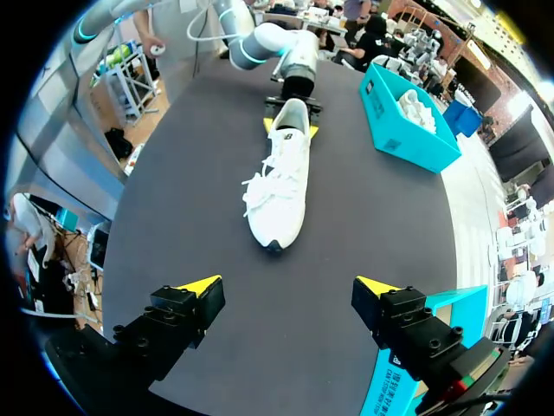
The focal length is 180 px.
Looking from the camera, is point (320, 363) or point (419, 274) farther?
point (419, 274)

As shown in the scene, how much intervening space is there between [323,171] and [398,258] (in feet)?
0.891

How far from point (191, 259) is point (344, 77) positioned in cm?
86.6

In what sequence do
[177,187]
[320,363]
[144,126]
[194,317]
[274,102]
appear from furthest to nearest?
1. [144,126]
2. [274,102]
3. [177,187]
4. [320,363]
5. [194,317]

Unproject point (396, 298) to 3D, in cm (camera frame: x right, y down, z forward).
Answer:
(5.2, 4.1, 7.0)

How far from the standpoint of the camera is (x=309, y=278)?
0.320 metres

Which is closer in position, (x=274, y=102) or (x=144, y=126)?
(x=274, y=102)

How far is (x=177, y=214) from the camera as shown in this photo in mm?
319

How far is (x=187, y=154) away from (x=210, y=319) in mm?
397

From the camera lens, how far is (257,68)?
0.538m

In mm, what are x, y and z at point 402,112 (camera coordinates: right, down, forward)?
(440, -393, 529)

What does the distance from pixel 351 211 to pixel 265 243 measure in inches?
8.05

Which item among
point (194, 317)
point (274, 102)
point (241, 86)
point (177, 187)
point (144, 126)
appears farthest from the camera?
point (144, 126)

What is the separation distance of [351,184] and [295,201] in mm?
179

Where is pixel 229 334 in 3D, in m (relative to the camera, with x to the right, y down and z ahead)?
(-0.106, 0.218, 0.261)

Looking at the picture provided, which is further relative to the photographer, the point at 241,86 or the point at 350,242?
the point at 241,86

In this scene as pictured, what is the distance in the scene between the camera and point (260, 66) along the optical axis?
549 mm

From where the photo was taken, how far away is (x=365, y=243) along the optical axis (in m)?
0.360

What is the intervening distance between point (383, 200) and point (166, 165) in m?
0.529

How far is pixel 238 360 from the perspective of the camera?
9.64 inches

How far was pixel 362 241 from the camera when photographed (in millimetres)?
361

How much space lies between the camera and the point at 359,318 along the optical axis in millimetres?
304

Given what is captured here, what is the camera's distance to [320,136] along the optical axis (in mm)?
442
